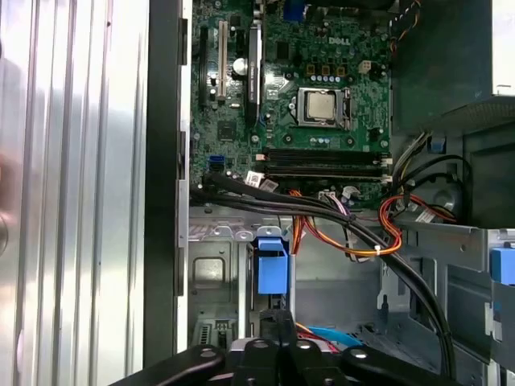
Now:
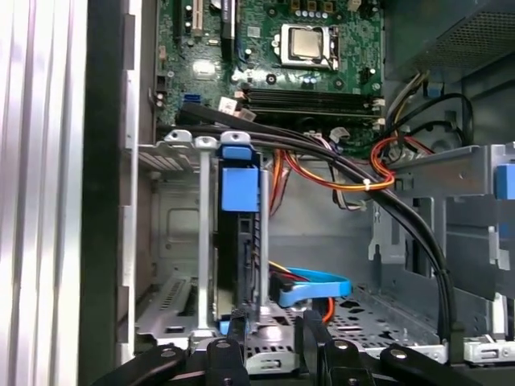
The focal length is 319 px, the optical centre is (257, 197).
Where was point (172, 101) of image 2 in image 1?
[198, 161]
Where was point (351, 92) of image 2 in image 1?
[361, 149]
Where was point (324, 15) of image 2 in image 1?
[337, 79]
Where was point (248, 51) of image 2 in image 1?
[268, 114]
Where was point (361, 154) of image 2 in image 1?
[370, 206]
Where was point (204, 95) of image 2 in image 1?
[227, 155]
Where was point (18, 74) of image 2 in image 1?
[57, 135]
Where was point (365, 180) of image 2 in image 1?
[376, 246]
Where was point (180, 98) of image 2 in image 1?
[206, 158]
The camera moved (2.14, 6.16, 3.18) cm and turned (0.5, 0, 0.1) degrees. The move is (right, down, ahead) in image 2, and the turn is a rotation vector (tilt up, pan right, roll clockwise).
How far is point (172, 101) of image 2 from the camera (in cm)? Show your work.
Match in image 1: (198, 161)
Lens distortion: small
Without the rotation = (198, 161) rotated by (-0.5, 0, -0.1) degrees = (198, 164)
Disparity in y = 164 - 101 = 63 px
Pixels from centre = 164 - 197 = -33 px
Depth = (focal length * move down - pixels from centre * move ahead) / disparity = (319 * 6.16 - (-33) * 3.18) / 63 = (1965.04 - (-104.94)) / 63 = 2069.98 / 63 = 32.9 cm
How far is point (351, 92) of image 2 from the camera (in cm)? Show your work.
Match in image 1: (361, 149)
Lens distortion: small
Without the rotation = (361, 149) rotated by (-0.5, 0, -0.1) degrees = (361, 152)
Disparity in y = 152 - 92 = 60 px
Pixels from centre = 152 - 197 = -45 px
Depth = (focal length * move down - pixels from centre * move ahead) / disparity = (319 * 6.16 - (-45) * 3.18) / 60 = (1965.04 - (-143.1)) / 60 = 2108.14 / 60 = 35.1 cm
